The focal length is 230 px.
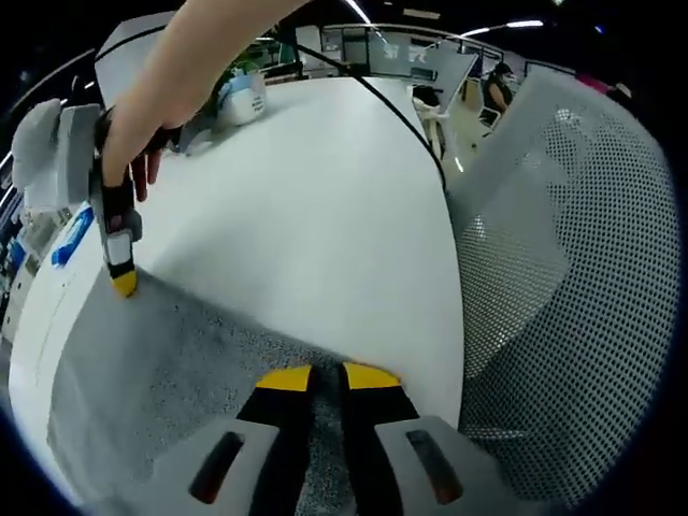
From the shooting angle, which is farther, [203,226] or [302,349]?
[203,226]

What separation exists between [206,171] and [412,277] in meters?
0.347

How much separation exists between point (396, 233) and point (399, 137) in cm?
24.3

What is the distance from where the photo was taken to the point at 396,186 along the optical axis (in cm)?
23.4

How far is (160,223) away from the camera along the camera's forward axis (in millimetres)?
234

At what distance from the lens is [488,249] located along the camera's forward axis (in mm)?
155

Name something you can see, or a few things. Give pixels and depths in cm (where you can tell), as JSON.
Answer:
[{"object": "table", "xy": [323, 194], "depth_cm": 23.2}, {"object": "towel", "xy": [194, 366], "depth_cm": 12.0}, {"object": "black cable", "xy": [403, 118]}]

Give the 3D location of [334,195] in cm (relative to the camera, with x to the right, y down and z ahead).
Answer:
(-0.2, -6.8, 23.0)

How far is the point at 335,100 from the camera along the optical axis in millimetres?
559

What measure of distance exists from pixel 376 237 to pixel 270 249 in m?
0.090

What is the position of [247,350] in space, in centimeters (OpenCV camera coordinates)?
(-5.6, 5.7, 12.9)

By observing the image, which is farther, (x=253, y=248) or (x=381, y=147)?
(x=381, y=147)

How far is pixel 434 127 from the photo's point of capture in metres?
0.767

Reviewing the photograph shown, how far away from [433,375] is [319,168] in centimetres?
25.4

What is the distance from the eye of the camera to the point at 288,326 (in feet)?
0.463

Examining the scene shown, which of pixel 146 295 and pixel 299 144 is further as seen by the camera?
pixel 299 144

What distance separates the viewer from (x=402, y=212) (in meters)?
0.206

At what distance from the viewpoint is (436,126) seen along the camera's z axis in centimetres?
76.2
